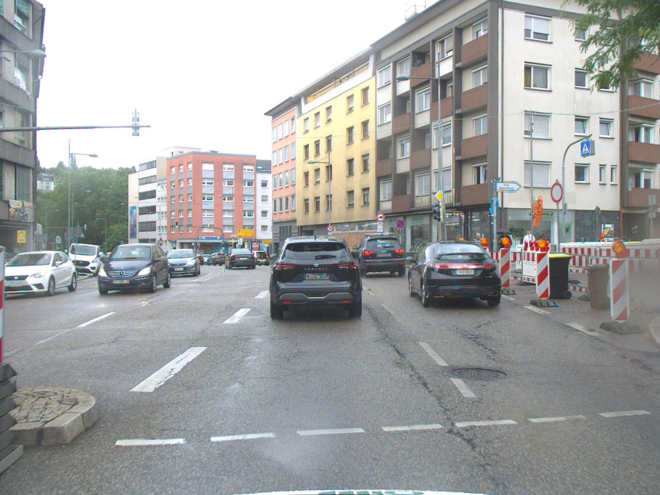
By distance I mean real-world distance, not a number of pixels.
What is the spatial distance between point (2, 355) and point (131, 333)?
18.4 ft

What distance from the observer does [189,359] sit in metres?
8.84

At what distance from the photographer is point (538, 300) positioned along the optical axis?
15.5m

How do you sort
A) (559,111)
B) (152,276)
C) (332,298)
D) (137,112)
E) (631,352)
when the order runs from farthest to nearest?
(559,111) > (137,112) > (152,276) > (332,298) > (631,352)

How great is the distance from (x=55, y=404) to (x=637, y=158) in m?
45.1

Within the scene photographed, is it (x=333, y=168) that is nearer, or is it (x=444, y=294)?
(x=444, y=294)

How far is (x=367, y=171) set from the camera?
56960mm

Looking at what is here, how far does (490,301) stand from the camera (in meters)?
14.5

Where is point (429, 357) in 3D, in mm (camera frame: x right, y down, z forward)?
(1322, 1397, 8860)

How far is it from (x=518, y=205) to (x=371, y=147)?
59.5 ft

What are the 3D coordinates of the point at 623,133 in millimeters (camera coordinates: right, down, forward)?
(19501, -7232, 44017)

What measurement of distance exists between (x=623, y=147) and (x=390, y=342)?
39.3 m

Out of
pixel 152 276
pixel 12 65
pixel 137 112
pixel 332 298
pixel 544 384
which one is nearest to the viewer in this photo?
pixel 12 65

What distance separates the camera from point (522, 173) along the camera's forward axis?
41.1m

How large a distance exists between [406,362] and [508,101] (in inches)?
1380

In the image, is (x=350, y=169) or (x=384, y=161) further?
(x=350, y=169)

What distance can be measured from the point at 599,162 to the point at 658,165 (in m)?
5.54

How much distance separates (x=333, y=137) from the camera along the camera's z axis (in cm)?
6420

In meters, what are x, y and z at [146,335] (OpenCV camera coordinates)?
(-3.13, 1.43, 11.39)

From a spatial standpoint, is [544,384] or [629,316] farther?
[629,316]

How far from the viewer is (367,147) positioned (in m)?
56.9

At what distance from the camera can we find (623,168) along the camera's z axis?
144ft

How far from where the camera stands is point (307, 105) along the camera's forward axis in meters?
71.7
